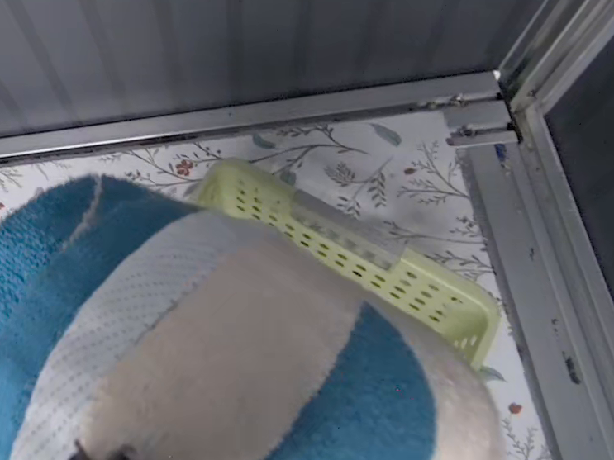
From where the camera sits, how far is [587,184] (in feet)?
1.88

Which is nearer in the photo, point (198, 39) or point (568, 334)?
point (198, 39)

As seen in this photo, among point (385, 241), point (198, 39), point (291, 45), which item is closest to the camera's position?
point (385, 241)

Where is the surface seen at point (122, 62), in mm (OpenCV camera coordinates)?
(-160, -140, 470)

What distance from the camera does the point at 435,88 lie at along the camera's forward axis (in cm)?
59.0

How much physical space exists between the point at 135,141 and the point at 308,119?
0.549 feet

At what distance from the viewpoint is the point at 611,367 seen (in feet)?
1.78

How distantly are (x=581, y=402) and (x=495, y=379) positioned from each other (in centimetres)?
6.6

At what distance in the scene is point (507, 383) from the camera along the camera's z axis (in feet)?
1.63

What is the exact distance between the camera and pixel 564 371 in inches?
20.68

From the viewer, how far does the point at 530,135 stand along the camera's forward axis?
23.32 inches

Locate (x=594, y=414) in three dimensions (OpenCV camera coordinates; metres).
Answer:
(0.192, 0.122, 0.523)

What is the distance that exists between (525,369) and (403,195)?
0.477 ft

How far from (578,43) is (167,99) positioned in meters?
0.34

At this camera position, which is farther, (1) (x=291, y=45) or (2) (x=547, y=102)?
(2) (x=547, y=102)

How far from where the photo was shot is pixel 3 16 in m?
0.38

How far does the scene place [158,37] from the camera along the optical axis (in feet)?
1.48

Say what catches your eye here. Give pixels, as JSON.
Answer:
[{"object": "cream-and-blue towel", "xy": [194, 371]}]
